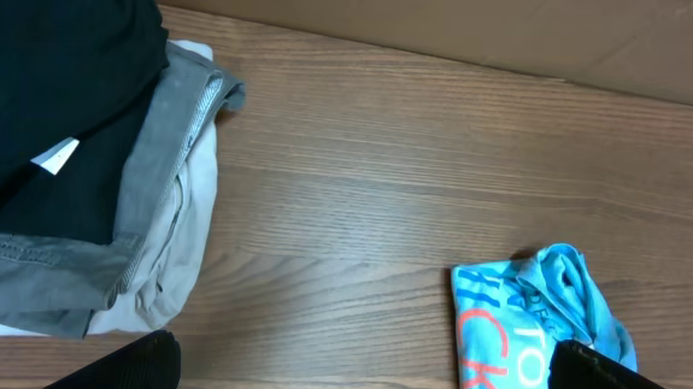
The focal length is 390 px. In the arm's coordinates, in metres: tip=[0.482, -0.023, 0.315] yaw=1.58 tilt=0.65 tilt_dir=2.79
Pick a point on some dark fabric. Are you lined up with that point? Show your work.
Dark fabric: pixel (72, 49)
Going straight down, the gripper lands at: (285, 292)
Error right in the picture ≈ -0.152 m
Error up in the picture ≈ 0.162 m
Picture right, in the arm's axes = (cos(yaw), sin(yaw)) = (cos(1.58), sin(1.58)) = (-0.009, 1.000)
Picture up, in the arm's axes = (-sin(yaw), cos(yaw)) = (-1.000, -0.009)
Move = error right × picture right + error up × picture up = -0.152 × (-0.009, 1.000) + 0.162 × (-1.000, -0.009) = (-0.161, -0.153) m
New position = tip + move = (0.482, -0.023) + (-0.161, -0.153) = (0.321, -0.176) m
Distance to move = √((-0.161)² + (-0.153)²) = 0.222 m
Lined up (within 0.02 m)? 0.222 ≥ 0.02, so no
